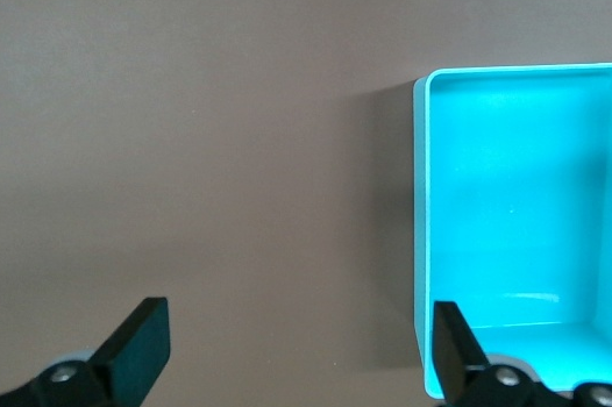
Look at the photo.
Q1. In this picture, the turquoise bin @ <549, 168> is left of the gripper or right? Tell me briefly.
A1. Relative to the end effector, the turquoise bin @ <549, 168> falls on the right.

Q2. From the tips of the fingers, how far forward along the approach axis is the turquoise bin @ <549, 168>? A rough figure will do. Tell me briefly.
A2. The approach depth from the fingertips to the turquoise bin @ <549, 168> is about 13 in.

